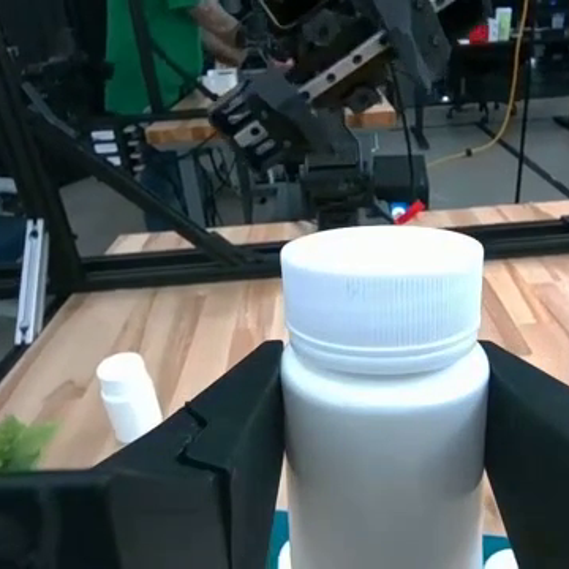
Q1. Quick one: fingertip distance to the white ribbed cap @ (383, 282)?
A1. 39 mm.

Q2. Where is the pill bottle @ (386, 370) left-right relative to the gripper fingers, and how far?
A2. Left: 3 mm.

Q3. From where this photo was taken, how far away is the pill bottle @ (386, 370)?
A3. 78 mm.

